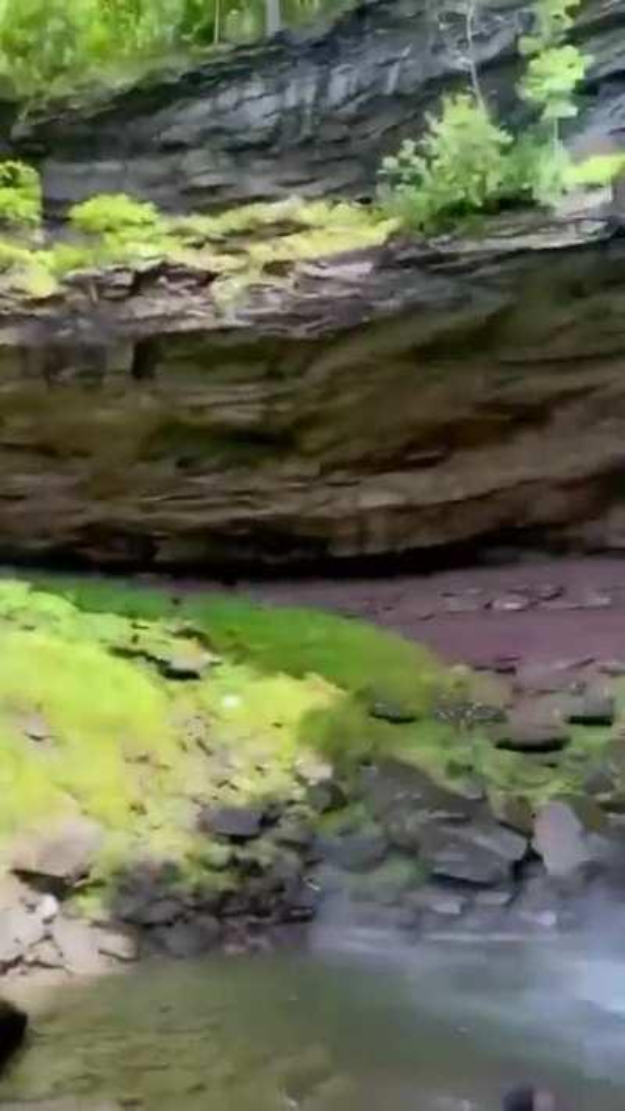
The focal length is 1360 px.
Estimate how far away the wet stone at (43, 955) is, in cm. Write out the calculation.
Opposite edges: (23, 960), (62, 960)
True size ≈ 22.1 cm
Apparent size = 62 − 23 = 39 px
Distance = focal length × true size ÷ apparent size = 1360 × 22.1 ÷ 39 = 770.7 cm
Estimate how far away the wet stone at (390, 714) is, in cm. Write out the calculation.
Opposite edges: (369, 709), (417, 720)
True size ≈ 37.0 cm
Apparent size = √((417 − 369)² + (720 − 709)²) = 49 px
Distance = focal length × true size ÷ apparent size = 1360 × 37.0 ÷ 49 = 1026.9 cm
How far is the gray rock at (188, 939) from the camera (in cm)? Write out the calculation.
Opposite edges: (157, 943), (220, 928)
True size ≈ 38.8 cm
Apparent size = √((220 − 157)² + (943 − 928)²) = 65 px
Distance = focal length × true size ÷ apparent size = 1360 × 38.8 ÷ 65 = 811.8 cm
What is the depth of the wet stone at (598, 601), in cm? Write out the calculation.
Opposite edges: (581, 600), (612, 600)
True size ≈ 28.4 cm
Apparent size = 612 − 581 = 31 px
Distance = focal length × true size ÷ apparent size = 1360 × 28.4 ÷ 31 = 1245.9 cm
